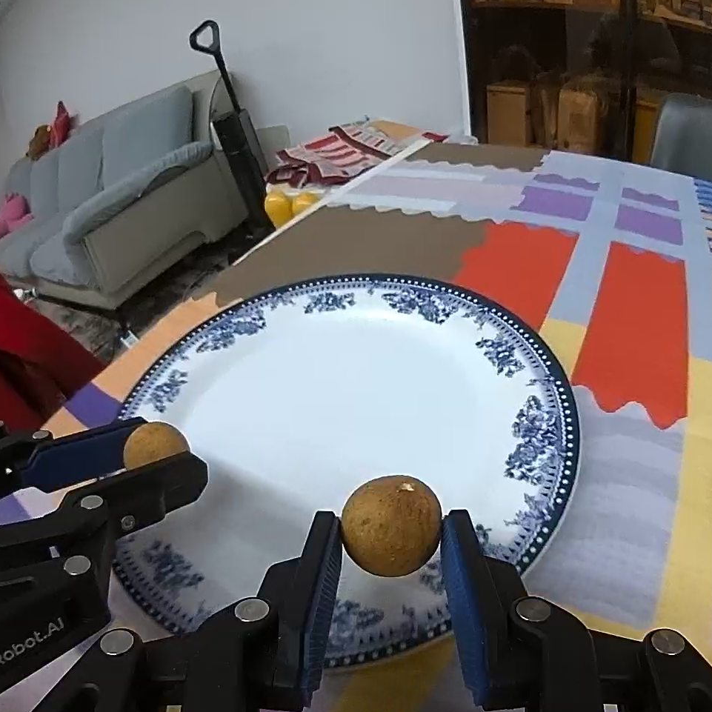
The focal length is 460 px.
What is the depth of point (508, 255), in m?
0.299
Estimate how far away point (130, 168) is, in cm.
177.0
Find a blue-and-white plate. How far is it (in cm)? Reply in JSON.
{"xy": [319, 387], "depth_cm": 21.8}
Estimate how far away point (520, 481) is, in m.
0.161
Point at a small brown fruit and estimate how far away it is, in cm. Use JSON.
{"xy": [393, 514], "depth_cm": 11.2}
